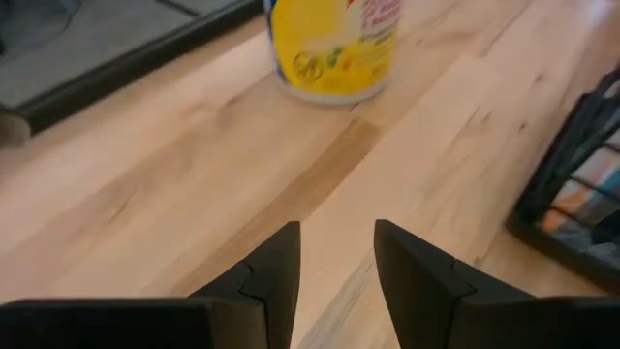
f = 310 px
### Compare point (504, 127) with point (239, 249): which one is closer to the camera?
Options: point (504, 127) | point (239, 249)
point (239, 249)

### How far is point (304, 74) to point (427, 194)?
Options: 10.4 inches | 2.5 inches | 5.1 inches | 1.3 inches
5.1 inches

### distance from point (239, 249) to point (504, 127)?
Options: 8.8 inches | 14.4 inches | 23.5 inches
8.8 inches

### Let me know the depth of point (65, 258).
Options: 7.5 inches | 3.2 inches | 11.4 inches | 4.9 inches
7.5 inches

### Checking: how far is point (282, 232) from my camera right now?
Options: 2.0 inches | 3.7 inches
3.7 inches

